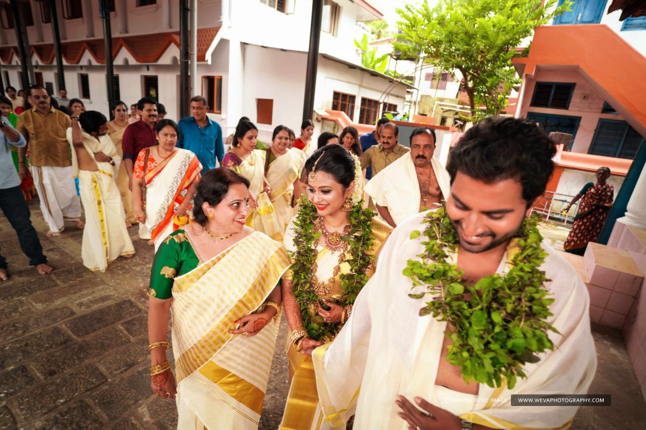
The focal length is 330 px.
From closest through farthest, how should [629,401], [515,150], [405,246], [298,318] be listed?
[515,150] < [405,246] < [298,318] < [629,401]

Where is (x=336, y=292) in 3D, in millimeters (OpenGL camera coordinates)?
(81, -466, -1957)

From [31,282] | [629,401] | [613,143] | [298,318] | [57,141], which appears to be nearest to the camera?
[298,318]

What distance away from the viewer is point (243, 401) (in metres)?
1.91

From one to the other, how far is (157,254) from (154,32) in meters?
14.2

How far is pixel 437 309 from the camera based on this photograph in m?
1.19

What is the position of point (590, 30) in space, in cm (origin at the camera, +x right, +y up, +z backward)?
(756, 522, -927)

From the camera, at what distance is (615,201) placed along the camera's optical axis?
18.4ft

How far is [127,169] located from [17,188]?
4.12 ft

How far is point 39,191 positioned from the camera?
525cm

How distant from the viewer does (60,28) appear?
55.7ft

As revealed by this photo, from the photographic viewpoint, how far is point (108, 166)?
4.42 m

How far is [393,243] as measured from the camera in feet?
4.78

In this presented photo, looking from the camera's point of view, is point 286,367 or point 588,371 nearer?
point 588,371

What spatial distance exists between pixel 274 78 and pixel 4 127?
984cm

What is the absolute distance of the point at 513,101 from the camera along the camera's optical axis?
19203mm

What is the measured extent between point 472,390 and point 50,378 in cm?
304

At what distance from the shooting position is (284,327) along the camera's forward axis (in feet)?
11.6

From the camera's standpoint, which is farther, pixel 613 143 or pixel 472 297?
pixel 613 143

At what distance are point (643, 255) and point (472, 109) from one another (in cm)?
1070

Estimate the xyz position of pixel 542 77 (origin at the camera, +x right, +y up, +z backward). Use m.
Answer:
(8.06, 5.03, -12.00)

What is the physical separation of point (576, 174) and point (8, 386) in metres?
12.5

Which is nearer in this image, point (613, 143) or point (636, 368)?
point (636, 368)
